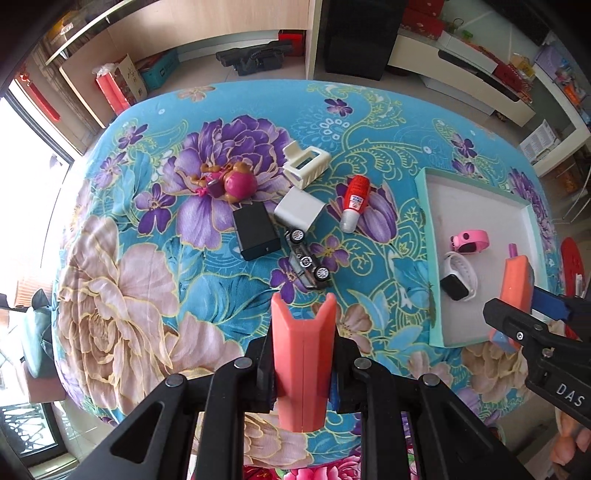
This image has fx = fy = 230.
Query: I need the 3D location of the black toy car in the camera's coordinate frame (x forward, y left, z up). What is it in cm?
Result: 21.4, -0.9, -0.1
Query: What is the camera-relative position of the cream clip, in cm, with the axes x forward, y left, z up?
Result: 24.2, -0.8, 10.9
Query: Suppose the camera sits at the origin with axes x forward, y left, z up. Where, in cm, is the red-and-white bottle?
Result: 24.7, -6.3, 6.7
